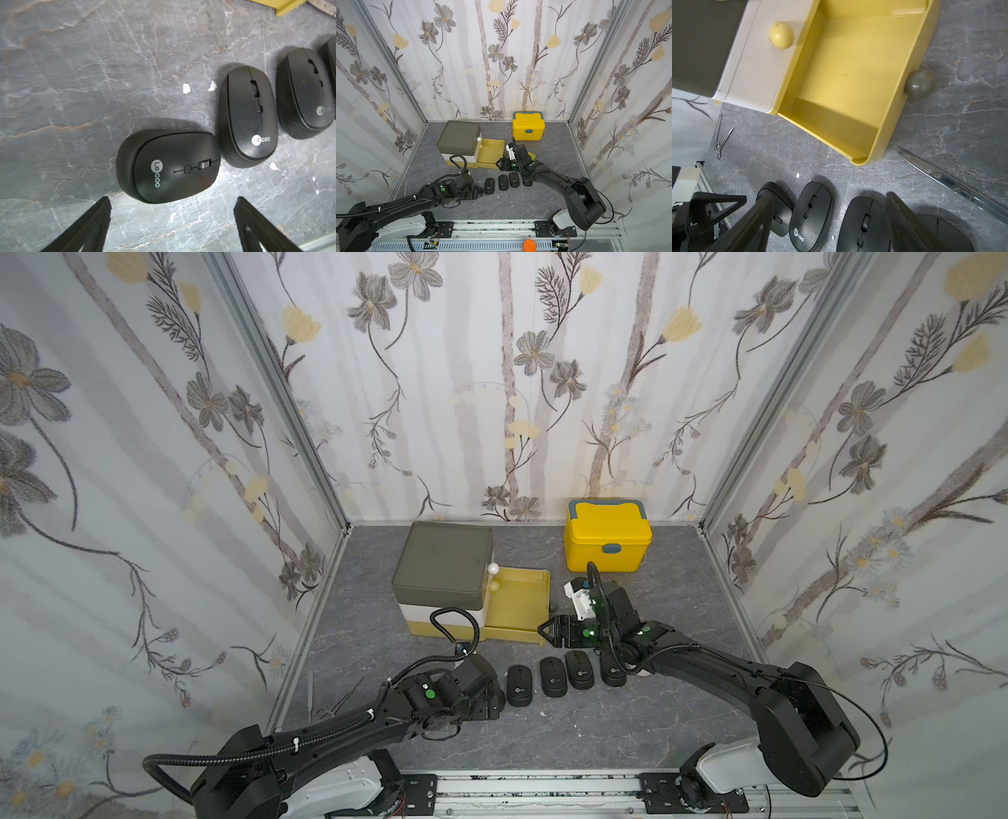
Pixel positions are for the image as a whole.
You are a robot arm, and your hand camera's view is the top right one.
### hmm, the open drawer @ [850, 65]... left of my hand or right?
right

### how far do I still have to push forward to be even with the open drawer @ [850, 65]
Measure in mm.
184

